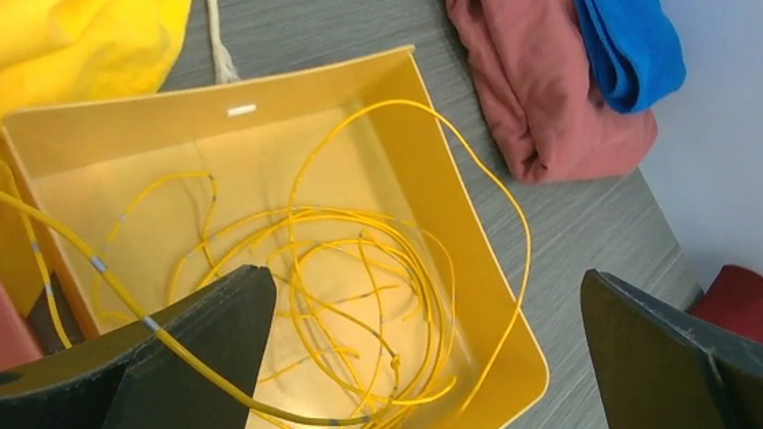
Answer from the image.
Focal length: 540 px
With respect to the gripper, is the yellow bin at 88,155 located on the left or on the right? Answer: left
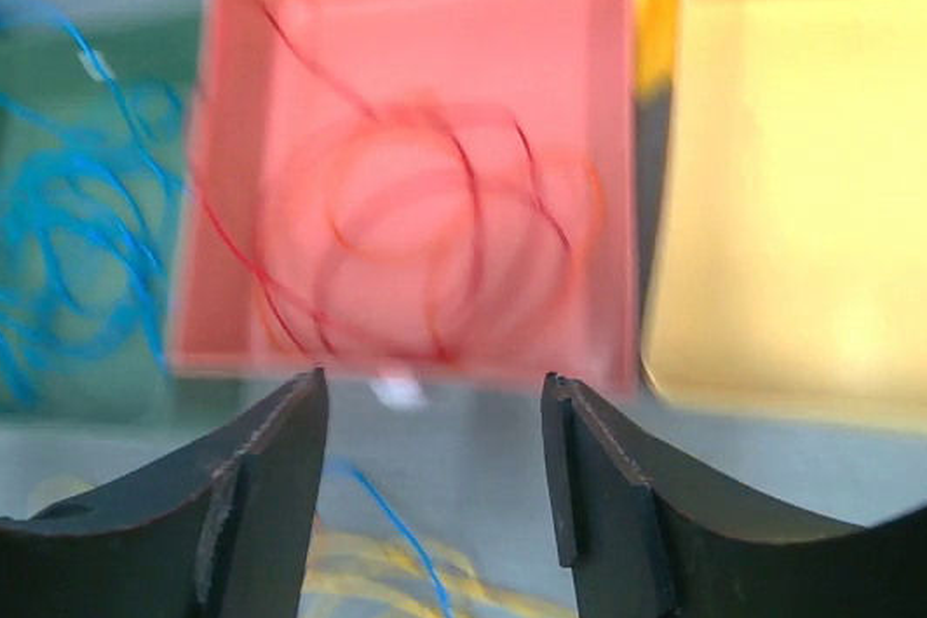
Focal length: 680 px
With respect to the gripper, is the yellow tray at 826,281 located on the left or on the right? Answer: right
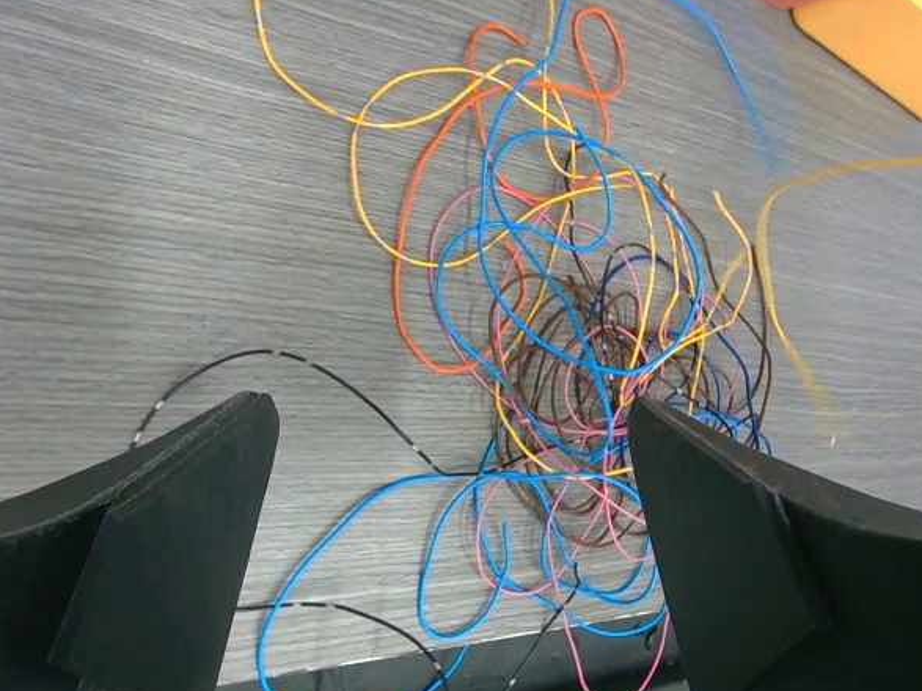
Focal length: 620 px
With respect to the gripper, is the yellow bin at 897,25 located on the left or on the right? Answer: right
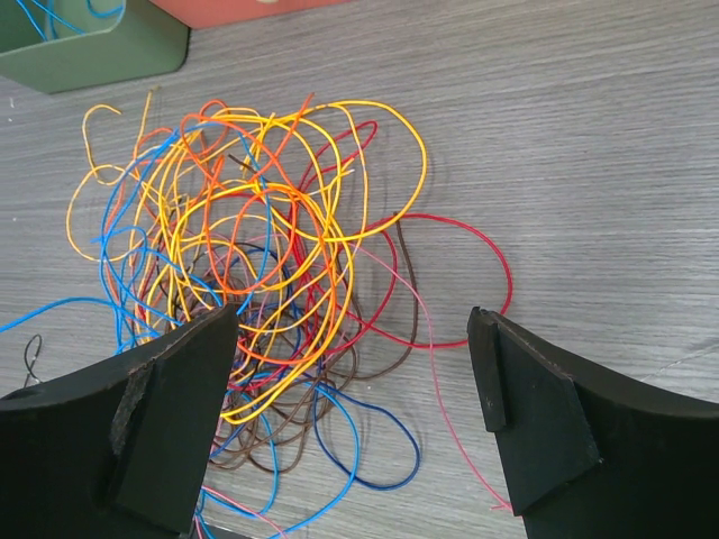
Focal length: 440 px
With respect to the gripper, is the green tray at 136,44 located on the left or on the right? Answer: left
